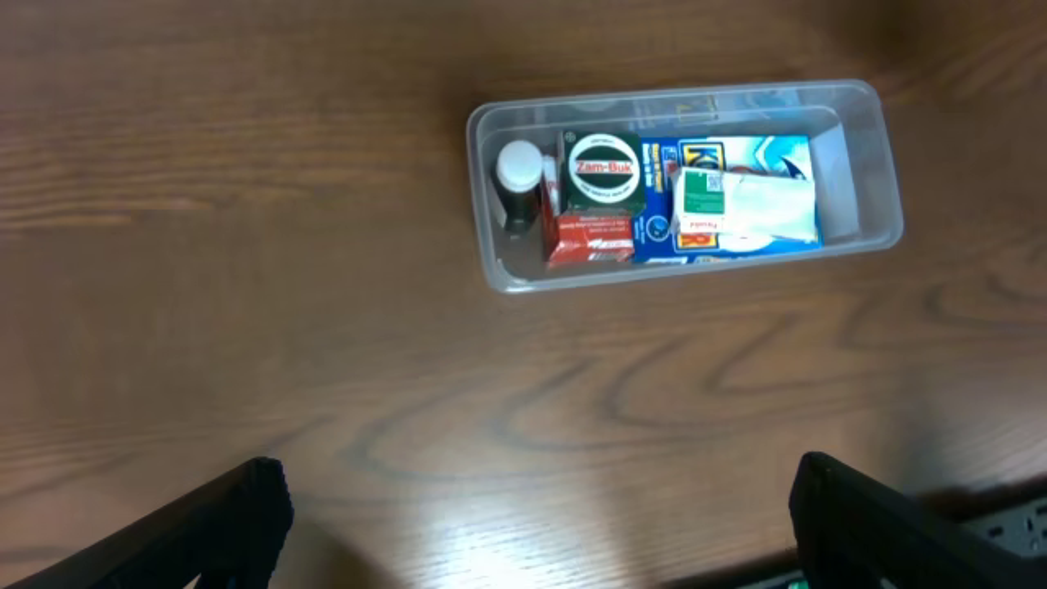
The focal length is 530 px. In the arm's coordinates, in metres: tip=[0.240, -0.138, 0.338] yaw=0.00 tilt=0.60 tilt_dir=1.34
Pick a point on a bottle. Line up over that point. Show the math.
Bottle: pixel (517, 166)
Going straight down, the gripper lands at: (459, 386)
Error right in the image ~ 0.030 m
Error up in the image ~ 0.146 m
Image right, in the arm's axes = (cos(yaw), sin(yaw)) = (cos(0.00), sin(0.00)) = (1.000, 0.000)
Image up, in the arm's axes = (-sin(yaw), cos(yaw)) = (0.000, 1.000)
Move = error right * image right + error up * image up = 0.030 * (1.000, 0.000) + 0.146 * (0.000, 1.000) = (0.030, 0.146) m
Target = tip + move = (0.240, -0.138) + (0.030, 0.146) = (0.270, 0.008) m
Length of the move = sqrt(0.030**2 + 0.146**2) = 0.149 m
Lined up before the move (within 0.02 m)? 0.149 >= 0.02, so no
